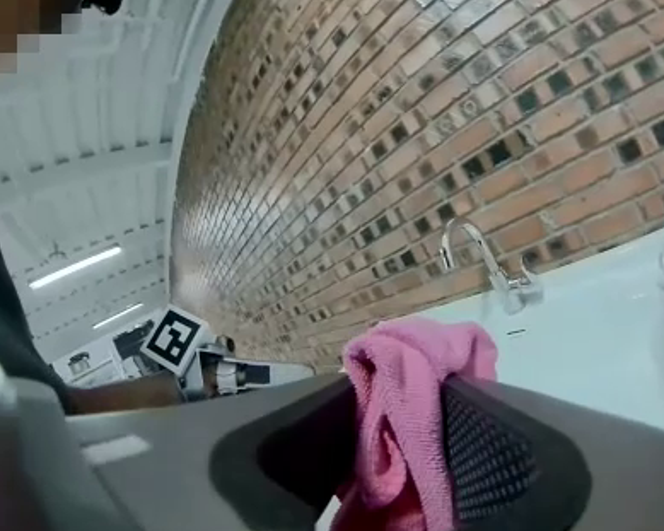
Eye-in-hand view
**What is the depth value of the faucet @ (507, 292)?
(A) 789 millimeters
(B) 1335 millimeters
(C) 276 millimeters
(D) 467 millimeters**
(D)

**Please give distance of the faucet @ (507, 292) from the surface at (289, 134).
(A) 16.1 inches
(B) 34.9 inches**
(B)

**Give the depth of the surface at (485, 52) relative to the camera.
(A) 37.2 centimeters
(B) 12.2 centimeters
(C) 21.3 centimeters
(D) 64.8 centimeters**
(A)

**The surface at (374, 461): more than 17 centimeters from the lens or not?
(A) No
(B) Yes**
(A)

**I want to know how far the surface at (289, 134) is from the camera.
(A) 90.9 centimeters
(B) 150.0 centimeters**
(A)

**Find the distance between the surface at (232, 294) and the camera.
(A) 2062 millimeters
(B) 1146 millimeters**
(A)

